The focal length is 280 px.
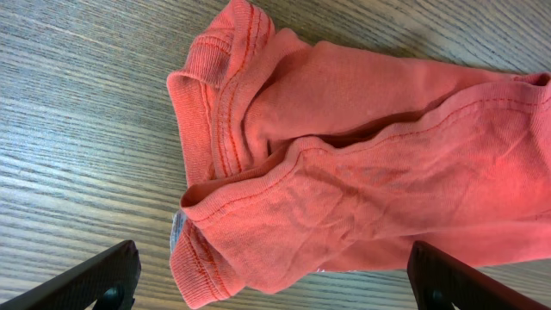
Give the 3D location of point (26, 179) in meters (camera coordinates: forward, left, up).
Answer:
(0.137, 0.124, -0.012)

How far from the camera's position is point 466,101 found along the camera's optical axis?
0.157 m

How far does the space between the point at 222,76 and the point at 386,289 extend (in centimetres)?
23.0

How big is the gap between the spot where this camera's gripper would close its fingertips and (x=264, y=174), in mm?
50

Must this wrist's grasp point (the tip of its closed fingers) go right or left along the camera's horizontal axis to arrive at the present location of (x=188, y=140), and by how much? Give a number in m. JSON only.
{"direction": "left", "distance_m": 0.041}

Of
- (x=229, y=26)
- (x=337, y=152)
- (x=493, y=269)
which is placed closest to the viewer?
(x=229, y=26)

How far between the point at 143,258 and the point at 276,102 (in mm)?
130

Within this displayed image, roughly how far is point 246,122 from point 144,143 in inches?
2.15

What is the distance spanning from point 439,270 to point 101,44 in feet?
0.492

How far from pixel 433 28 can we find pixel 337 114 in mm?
70

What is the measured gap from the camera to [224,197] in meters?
0.133

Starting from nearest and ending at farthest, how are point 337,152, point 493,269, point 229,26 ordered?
point 229,26, point 337,152, point 493,269

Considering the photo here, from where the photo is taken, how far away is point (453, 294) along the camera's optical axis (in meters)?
0.073

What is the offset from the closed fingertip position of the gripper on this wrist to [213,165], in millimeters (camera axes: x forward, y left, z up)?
(44, 30, 29)

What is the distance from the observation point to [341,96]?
136 mm

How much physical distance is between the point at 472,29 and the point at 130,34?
173 millimetres

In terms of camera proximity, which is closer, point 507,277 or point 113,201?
point 113,201

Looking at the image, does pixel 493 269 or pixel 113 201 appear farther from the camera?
pixel 493 269

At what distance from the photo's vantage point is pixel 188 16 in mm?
120

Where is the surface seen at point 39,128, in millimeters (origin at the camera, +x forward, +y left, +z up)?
(127, 109, 12)

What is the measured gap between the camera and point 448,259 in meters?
0.077

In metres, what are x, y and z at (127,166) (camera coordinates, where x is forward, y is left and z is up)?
(0.145, 0.077, -0.006)

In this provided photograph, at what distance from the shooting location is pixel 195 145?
0.137m

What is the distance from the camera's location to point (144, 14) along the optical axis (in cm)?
11.6

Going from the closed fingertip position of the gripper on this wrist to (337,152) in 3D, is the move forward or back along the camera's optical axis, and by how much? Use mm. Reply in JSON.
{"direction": "forward", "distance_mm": 51}

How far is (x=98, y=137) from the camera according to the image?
0.135 m

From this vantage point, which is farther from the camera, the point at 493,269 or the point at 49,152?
the point at 493,269
